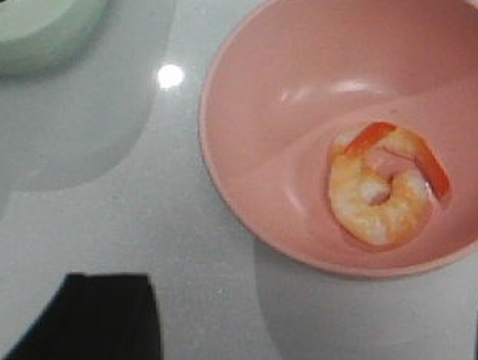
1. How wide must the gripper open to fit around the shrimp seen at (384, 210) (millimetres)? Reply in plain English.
Measured across, the shrimp seen at (384, 210) comes to 51 millimetres.
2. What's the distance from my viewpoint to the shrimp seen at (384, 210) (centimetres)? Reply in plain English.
Relative to the camera, the shrimp seen at (384, 210) sits at a depth of 31.7 centimetres.
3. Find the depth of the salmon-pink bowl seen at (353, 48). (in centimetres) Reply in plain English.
From where the picture was taken, the salmon-pink bowl seen at (353, 48) is about 34.1 centimetres away.
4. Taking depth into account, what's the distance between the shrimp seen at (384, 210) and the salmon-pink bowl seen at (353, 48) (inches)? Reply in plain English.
In the real scene, the shrimp seen at (384, 210) and the salmon-pink bowl seen at (353, 48) are separated by 2.9 inches, point to point.
